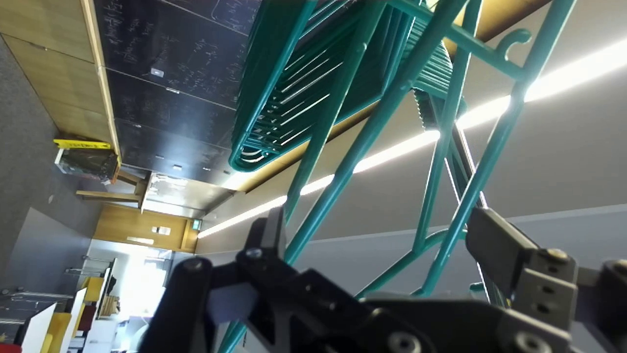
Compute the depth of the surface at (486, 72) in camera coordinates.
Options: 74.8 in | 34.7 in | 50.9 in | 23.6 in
74.8 in

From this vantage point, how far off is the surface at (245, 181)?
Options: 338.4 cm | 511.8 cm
511.8 cm

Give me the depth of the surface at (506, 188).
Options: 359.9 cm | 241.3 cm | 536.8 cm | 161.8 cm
161.8 cm

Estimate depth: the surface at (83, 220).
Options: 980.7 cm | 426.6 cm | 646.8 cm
646.8 cm

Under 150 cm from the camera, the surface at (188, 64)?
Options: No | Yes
No

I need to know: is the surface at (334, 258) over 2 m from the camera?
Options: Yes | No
Yes

